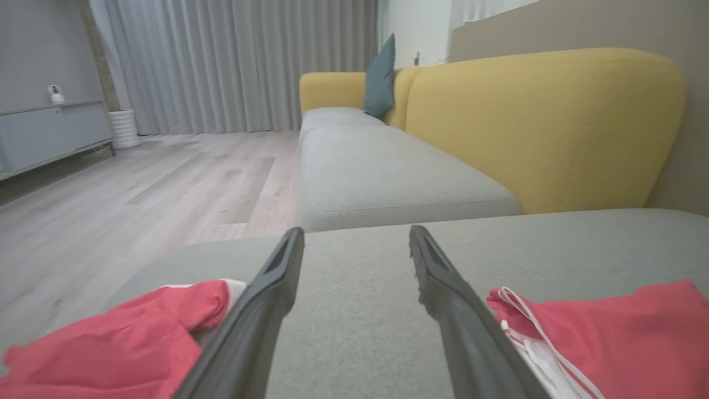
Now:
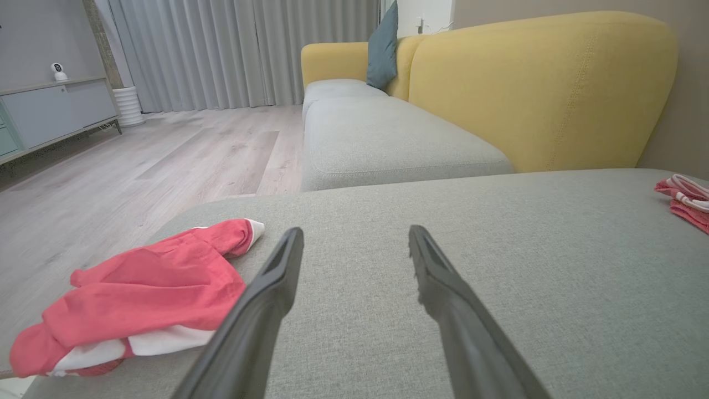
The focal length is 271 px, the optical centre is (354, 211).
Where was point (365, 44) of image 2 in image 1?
[363, 74]
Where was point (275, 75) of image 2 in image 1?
[273, 101]
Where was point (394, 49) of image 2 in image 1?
[391, 79]
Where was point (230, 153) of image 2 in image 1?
[224, 178]
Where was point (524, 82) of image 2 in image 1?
[528, 118]
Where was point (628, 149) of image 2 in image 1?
[638, 187]
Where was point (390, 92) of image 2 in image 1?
[387, 121]
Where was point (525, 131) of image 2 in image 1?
[530, 167]
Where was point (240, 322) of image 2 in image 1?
on the gripper
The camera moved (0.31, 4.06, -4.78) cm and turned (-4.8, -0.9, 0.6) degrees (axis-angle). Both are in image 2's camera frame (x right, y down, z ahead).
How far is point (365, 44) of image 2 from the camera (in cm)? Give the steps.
Match in image 1: (363, 74)
Lens distortion: small
Corrected for the turn = (363, 74) rotated by (4.8, 0.9, -0.6) degrees = (366, 44)
Disparity in x = 366 - 365 = 1 px, too small to triangulate
Depth: about 251.4 cm
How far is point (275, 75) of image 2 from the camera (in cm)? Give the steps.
Match in image 1: (273, 101)
Lens distortion: small
Corrected for the turn = (273, 101) rotated by (4.8, 0.9, -0.6) degrees = (273, 75)
Disparity in x = 273 - 275 = -2 px, too small to triangulate
Depth: about 338.2 cm
